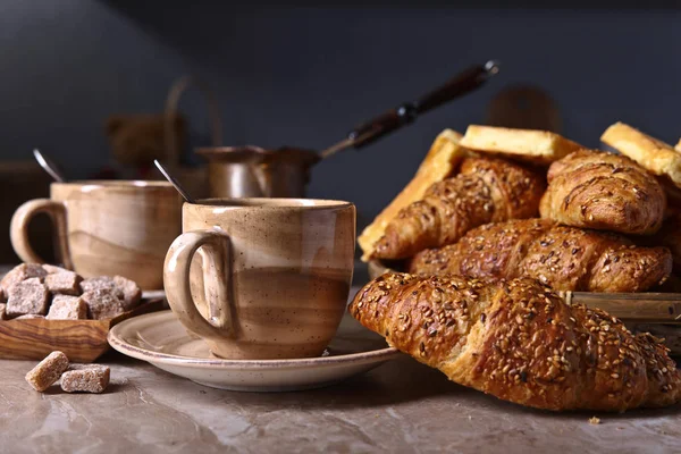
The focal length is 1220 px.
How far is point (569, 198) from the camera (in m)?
0.712
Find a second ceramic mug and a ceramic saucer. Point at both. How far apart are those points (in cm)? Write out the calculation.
Second ceramic mug: pixel (263, 274), depth ~ 59.9 cm
Ceramic saucer: pixel (247, 372), depth ~ 57.7 cm
Offset in the image plane ~ 4.6 cm
Depth offset = 59.9 - 57.7 = 2.2 cm
Straight-line distance = sqrt(offset in the image plane**2 + depth offset**2) = sqrt(4.6**2 + 2.2**2) = 5.1 cm
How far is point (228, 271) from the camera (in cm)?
59.9
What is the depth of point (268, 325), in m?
0.605
